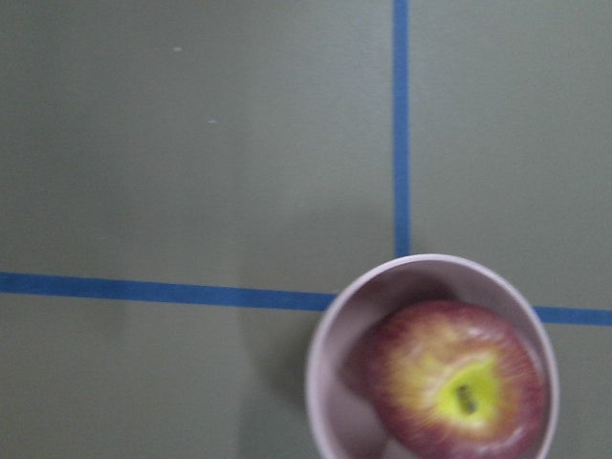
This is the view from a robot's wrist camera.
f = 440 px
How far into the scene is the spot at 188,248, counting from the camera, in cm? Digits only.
24.6
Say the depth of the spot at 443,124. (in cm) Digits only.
28.1
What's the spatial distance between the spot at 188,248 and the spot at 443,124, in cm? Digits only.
17.4
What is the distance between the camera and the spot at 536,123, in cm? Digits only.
29.6
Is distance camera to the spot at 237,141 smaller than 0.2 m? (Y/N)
N
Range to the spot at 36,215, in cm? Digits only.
23.8
